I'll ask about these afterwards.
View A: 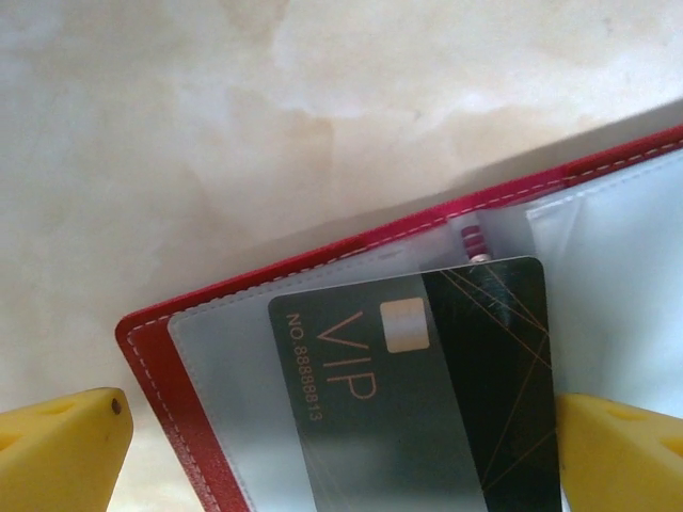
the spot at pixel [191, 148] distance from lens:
0.090 m
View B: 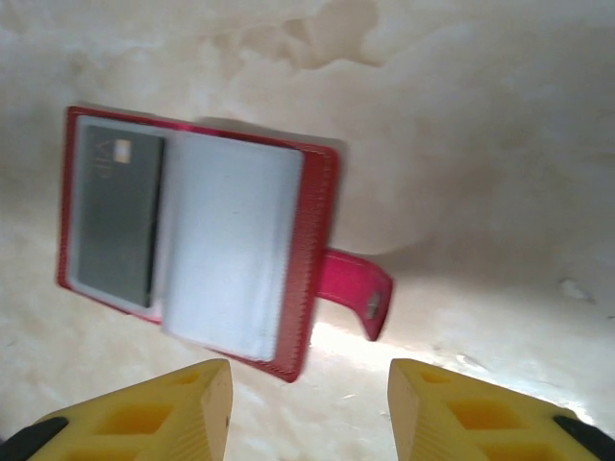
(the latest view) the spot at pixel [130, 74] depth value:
0.192 m
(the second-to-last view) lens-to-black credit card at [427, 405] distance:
0.087 m
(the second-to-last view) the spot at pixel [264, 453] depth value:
0.095 m
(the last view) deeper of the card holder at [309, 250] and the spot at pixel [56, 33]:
The spot at pixel [56, 33]
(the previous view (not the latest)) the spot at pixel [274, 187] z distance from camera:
0.091 m
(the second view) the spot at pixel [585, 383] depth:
0.128 m
